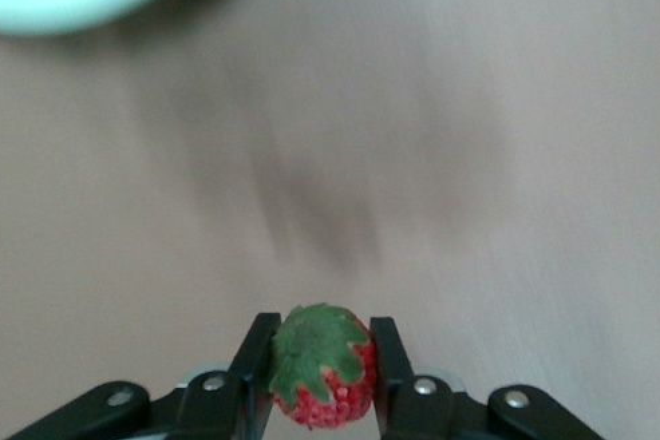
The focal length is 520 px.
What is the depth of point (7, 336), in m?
0.231
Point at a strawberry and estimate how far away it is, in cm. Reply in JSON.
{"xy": [323, 351], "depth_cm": 13.8}
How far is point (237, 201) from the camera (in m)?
0.207
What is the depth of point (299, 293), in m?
0.207
